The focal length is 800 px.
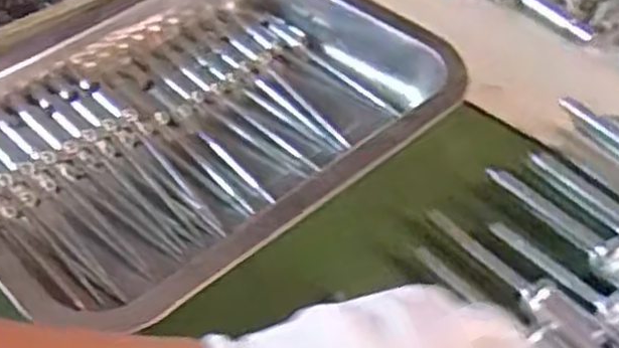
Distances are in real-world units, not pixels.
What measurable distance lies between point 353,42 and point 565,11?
136 millimetres

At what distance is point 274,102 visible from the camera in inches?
17.88

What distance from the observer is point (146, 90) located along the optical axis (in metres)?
0.432

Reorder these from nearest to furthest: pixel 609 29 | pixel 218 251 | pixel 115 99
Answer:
pixel 218 251 → pixel 115 99 → pixel 609 29

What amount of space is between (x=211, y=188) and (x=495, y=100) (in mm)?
168

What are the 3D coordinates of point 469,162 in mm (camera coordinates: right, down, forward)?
(76, -5, 407)

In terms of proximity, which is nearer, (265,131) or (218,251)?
(218,251)

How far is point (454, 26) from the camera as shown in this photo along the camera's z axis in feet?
1.655

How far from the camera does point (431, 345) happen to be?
0.885ft

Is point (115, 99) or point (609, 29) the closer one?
point (115, 99)

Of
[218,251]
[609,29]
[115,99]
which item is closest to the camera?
[218,251]

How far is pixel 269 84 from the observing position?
1.510 ft

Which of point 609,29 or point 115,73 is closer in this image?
point 115,73

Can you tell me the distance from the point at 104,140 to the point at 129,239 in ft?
0.197

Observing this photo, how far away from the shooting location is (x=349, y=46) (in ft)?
1.551

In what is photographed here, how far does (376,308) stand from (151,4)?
0.267 metres

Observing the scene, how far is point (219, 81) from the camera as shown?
44.9 centimetres

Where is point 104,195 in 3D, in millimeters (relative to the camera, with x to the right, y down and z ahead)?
(-104, 11, 391)

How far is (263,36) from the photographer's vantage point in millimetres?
471

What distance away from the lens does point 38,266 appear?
351mm

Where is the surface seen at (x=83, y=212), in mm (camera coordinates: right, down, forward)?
(-112, 19, 380)

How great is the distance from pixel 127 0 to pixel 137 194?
0.432 feet

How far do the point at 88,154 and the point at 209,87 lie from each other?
0.274ft
